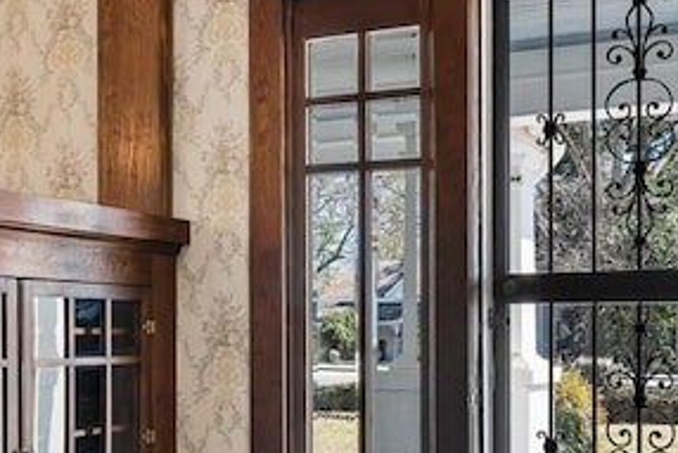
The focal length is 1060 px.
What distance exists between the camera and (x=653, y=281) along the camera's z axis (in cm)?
316

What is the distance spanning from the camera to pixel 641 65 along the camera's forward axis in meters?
3.29

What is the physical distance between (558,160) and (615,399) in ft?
2.59

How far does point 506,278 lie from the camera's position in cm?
335

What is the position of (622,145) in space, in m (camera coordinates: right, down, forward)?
(0.89, -0.25, 3.31)

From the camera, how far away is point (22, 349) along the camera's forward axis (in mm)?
3130

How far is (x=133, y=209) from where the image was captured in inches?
148

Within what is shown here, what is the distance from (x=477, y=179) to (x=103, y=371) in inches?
53.1

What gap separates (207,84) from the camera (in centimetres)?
376

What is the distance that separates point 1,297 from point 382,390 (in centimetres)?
120

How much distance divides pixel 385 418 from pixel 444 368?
311 mm

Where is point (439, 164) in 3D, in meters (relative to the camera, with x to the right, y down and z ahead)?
(0.32, -0.19, 3.31)

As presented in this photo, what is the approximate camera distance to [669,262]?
3.19 metres

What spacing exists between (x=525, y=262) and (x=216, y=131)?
115 centimetres

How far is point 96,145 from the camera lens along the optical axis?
3972 mm

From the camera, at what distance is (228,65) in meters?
3.72

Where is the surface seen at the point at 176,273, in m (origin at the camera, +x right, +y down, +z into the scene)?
(-0.56, 0.17, 3.75)

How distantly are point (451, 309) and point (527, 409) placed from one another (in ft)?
1.55
